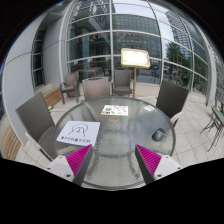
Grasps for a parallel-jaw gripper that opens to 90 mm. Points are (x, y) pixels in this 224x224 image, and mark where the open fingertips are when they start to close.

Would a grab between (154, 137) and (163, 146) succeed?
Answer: No

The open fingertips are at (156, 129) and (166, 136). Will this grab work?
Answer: Yes

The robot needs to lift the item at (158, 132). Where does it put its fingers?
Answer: [[152, 133], [164, 137]]

